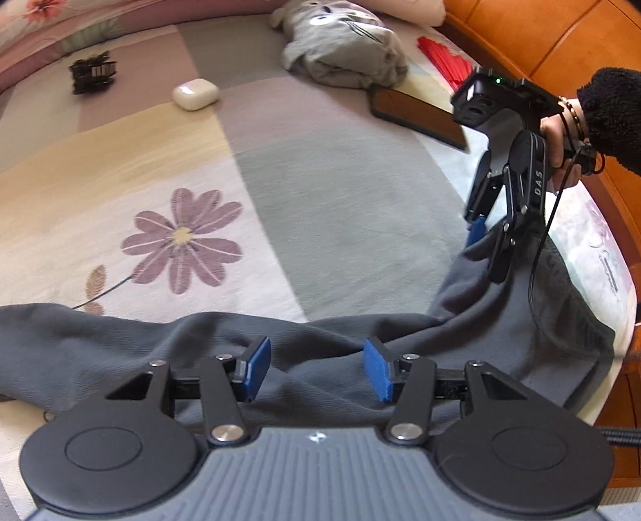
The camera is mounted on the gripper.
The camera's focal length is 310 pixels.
* **the point at column 421, row 77 distance to camera (m):** 0.466
* **additional distance the point at column 420, row 148 beyond the point at column 436, row 335 (m):** 0.136
* **the dark grey garment @ column 321, row 347 range from camera (m):** 0.216
* **the point at column 517, row 363 camera range (m):** 0.242
* **farther one between the point at column 253, row 299 and the point at column 126, row 55:** point at column 126, row 55
